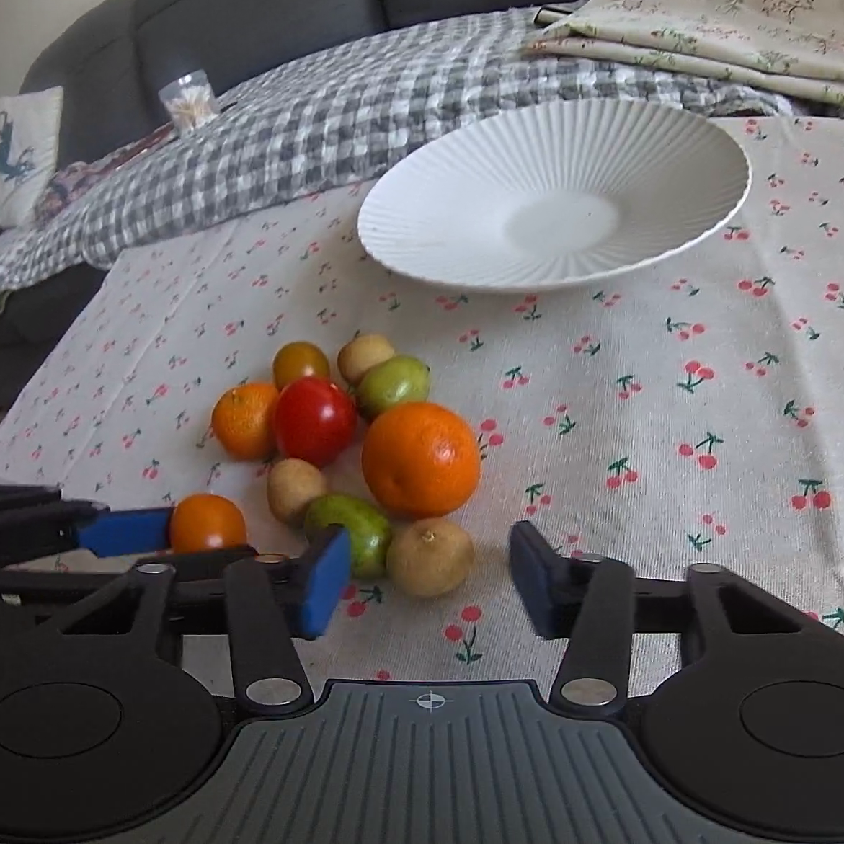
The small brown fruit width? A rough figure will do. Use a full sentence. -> Width-wise, the small brown fruit comes in at 3 centimetres.
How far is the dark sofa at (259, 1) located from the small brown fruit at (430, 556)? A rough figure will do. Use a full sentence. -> Measured point to point, the dark sofa and the small brown fruit are 106 centimetres apart.
